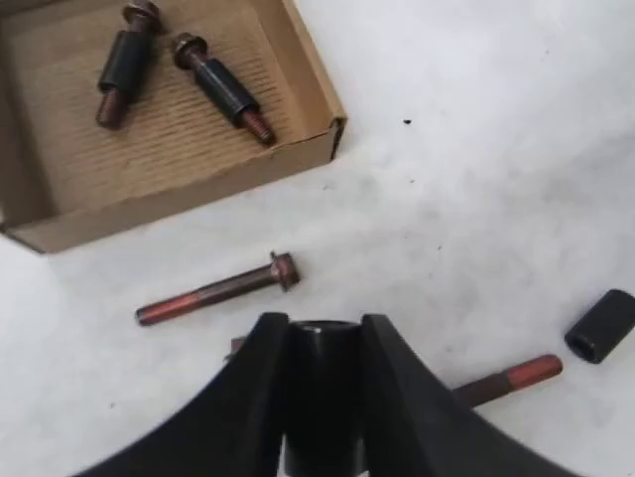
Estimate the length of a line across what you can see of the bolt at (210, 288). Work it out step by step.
Physical size ~ 6.9 cm
Edges: (148, 305), (295, 267)
Apparent size = sqrt((295 - 148)**2 + (305 - 267)**2) = 152 px
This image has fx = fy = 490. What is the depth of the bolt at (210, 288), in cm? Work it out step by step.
Distance from the camera = focal length * physical size / apparent size = 490 * 6.9 / 152 = 22.2 cm
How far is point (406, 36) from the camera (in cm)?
28.6
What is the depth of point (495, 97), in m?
0.28
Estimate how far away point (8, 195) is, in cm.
20.6
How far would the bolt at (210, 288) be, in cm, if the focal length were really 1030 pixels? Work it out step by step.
Distance from the camera = focal length * physical size / apparent size = 1030 * 6.9 / 152 = 46.8 cm
